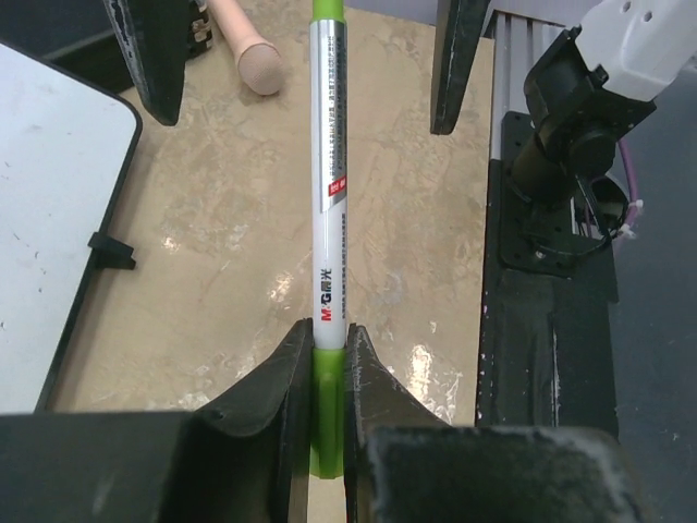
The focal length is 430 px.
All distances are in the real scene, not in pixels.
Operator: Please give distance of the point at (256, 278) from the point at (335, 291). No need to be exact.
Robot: 254mm.
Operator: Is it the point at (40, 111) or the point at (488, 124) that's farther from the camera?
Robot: The point at (488, 124).
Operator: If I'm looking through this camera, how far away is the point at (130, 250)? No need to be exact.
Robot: 338mm.
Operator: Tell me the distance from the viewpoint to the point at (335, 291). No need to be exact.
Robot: 122mm.
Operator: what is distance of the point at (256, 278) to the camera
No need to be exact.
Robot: 364mm.
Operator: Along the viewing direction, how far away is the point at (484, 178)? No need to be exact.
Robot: 444mm.
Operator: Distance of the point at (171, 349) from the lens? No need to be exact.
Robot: 329mm.
